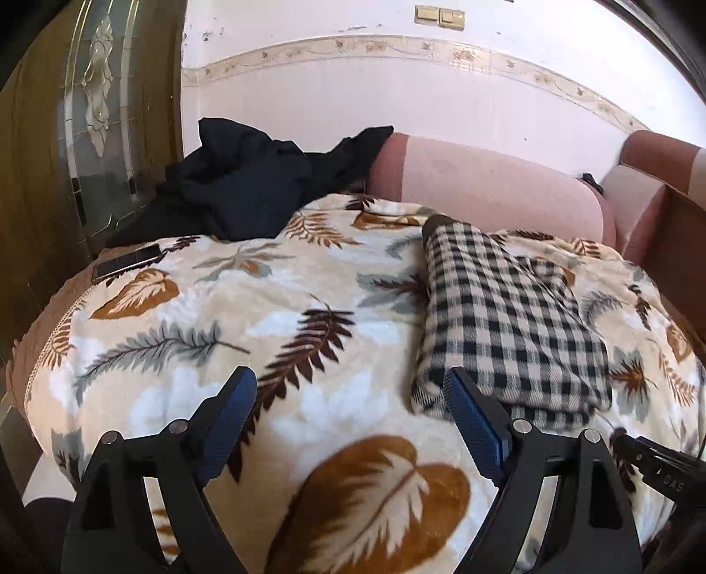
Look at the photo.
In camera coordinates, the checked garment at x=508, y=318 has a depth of 233 mm.
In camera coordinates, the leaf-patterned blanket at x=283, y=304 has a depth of 315 mm.
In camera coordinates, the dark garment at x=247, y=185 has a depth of 470 mm.
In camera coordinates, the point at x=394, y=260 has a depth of 445 mm.
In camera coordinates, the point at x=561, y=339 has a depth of 218 mm.
